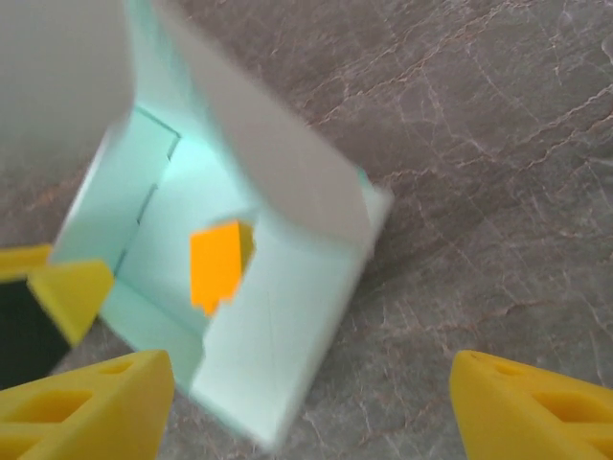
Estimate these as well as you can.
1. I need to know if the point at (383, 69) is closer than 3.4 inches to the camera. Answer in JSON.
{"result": false}
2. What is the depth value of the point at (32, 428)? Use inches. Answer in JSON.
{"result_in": 2.3}
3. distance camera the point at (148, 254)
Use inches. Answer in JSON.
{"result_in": 9.0}
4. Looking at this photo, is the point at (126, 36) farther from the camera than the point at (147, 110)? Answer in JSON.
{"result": true}
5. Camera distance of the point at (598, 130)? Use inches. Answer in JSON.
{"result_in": 5.7}
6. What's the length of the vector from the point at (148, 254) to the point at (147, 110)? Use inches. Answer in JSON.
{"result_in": 3.4}
